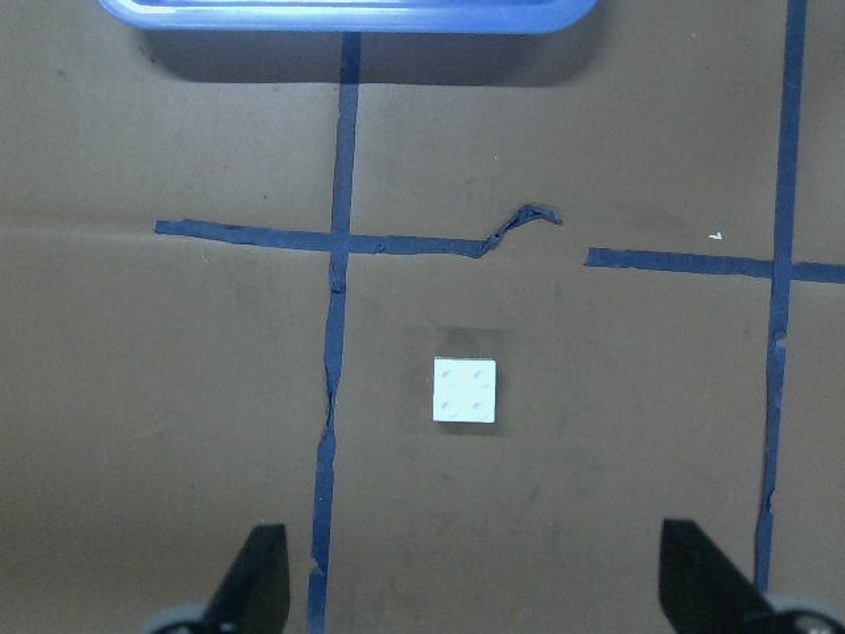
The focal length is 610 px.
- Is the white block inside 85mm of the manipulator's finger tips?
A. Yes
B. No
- B. No
